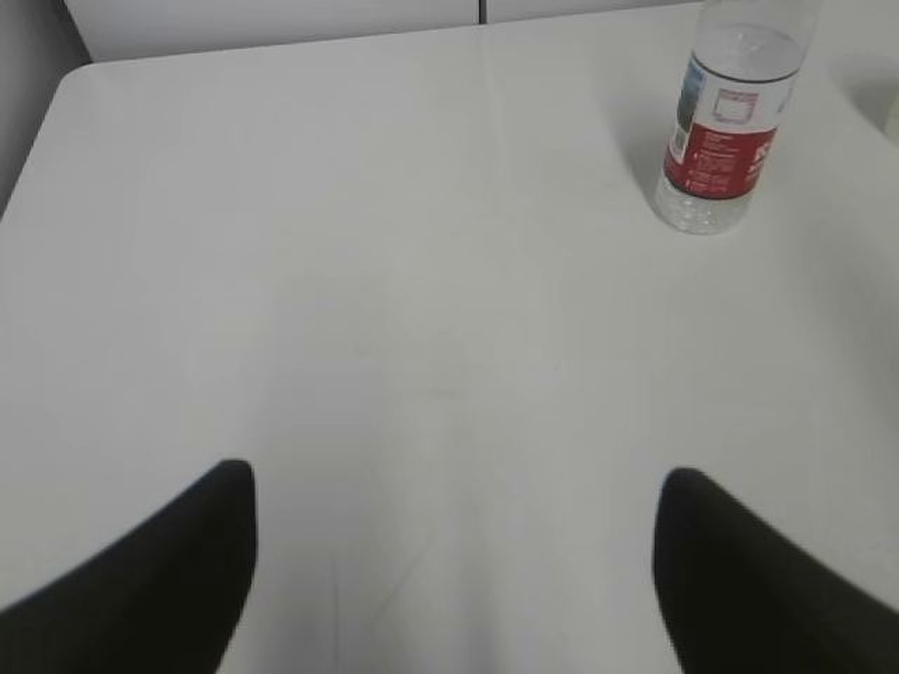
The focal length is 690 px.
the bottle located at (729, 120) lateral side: right
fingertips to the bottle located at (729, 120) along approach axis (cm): 32
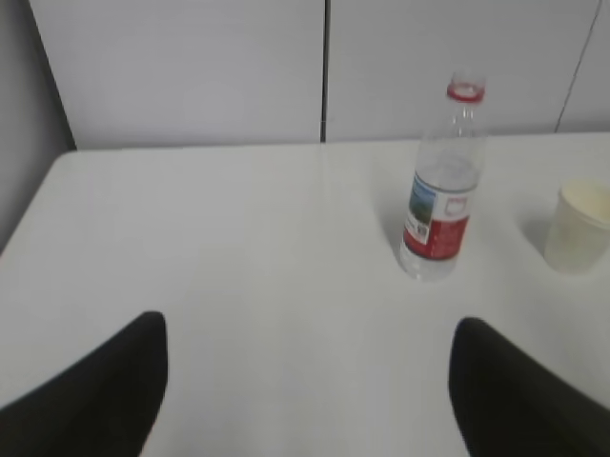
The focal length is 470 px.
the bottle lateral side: right
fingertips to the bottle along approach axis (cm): 32
